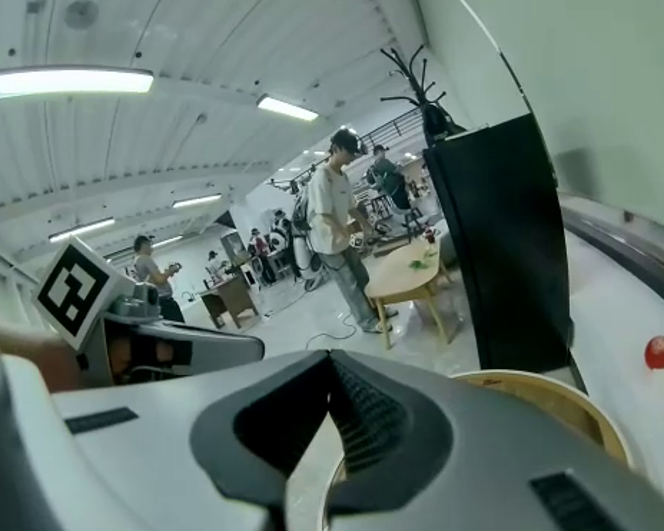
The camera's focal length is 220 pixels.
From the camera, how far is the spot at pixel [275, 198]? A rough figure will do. Approximately 4.4 meters.
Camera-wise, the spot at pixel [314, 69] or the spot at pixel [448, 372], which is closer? The spot at pixel [448, 372].
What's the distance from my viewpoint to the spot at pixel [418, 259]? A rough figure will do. Approximately 1.5 meters.
